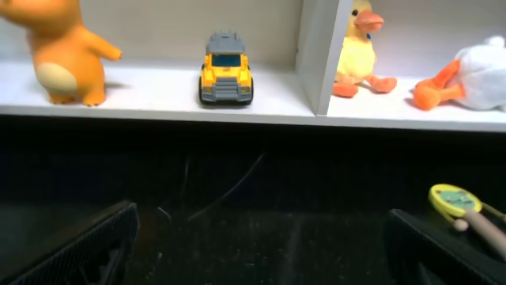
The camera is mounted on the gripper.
Which way is the orange toy @ 67,48 from the gripper, left or right? Tell me briefly. Left, no doubt.
Which way is the yellow plush duck from the gripper, left or right? Tell me briefly. Right, no doubt.
Which way is the yellow truck from the gripper, left or right? Tell me briefly. Left, no doubt.
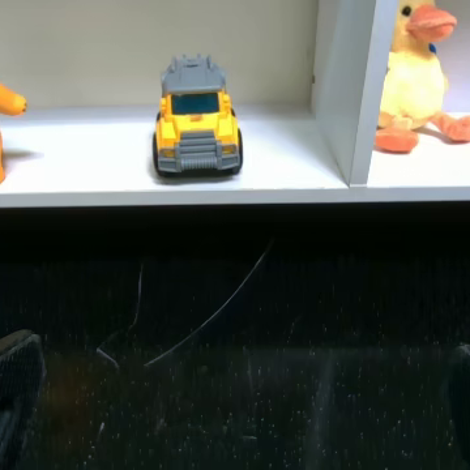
Which way is the yellow plush duck from the gripper, left or right? Tell me briefly. Right, no doubt.
Which way is the yellow truck from the gripper, left or right? Tell me briefly. Left, no doubt.
